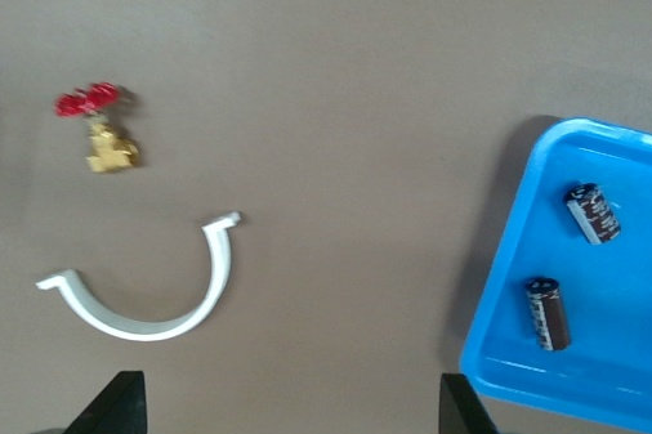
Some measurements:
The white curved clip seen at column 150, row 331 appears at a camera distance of 47.8 cm.
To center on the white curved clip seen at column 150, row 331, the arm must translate left.
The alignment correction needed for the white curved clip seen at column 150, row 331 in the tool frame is 15.7 cm to the left and 8.0 cm down.
